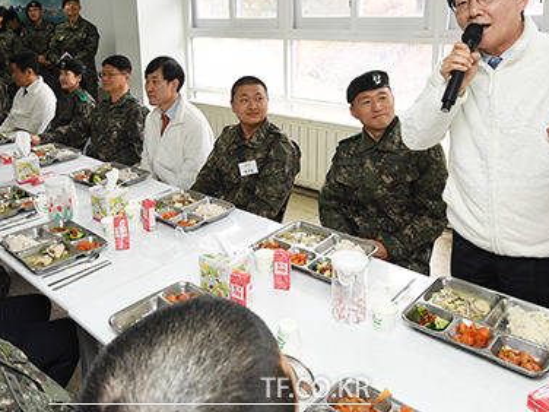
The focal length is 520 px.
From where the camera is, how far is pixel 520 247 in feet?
6.09

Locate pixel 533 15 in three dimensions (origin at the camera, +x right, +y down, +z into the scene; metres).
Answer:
(1.74, -1.30, 3.75)

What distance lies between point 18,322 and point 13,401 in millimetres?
1236

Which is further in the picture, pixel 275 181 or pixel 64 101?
pixel 64 101

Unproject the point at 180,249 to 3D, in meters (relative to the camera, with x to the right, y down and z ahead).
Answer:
(-0.41, 0.19, 2.20)

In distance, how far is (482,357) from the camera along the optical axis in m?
1.53

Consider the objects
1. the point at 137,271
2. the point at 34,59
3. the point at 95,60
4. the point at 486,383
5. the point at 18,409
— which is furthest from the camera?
the point at 95,60

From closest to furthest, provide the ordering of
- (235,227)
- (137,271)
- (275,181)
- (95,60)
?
(137,271) < (235,227) < (275,181) < (95,60)

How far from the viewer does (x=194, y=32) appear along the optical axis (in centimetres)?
611

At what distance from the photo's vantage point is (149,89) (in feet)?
10.6

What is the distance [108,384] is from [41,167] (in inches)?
122

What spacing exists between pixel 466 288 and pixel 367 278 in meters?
0.32

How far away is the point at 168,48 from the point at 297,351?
5318 mm

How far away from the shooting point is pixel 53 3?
25.1 ft

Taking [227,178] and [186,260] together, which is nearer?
[186,260]

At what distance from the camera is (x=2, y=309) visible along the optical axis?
2284 mm

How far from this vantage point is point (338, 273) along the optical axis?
1669mm

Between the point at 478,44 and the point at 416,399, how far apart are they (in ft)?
3.66

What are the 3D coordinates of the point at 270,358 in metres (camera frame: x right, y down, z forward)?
(-0.01, 0.18, 0.63)

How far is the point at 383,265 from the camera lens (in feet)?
6.73

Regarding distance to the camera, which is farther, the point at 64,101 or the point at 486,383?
the point at 64,101

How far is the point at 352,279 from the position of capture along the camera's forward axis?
167 centimetres

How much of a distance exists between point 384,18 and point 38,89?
3070 mm
